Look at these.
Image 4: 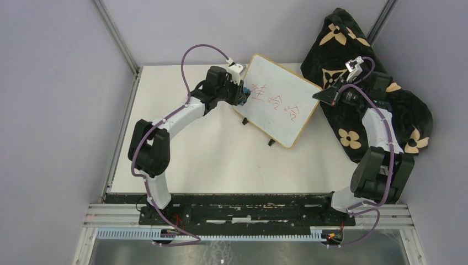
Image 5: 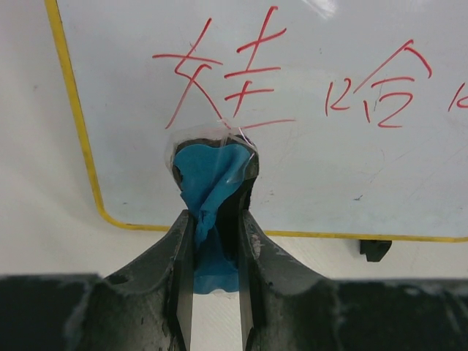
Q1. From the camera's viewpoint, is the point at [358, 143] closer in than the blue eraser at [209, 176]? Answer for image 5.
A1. No.

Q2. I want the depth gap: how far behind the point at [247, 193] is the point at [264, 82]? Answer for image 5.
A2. 71 mm.

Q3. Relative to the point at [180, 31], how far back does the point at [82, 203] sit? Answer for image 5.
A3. 101 mm.

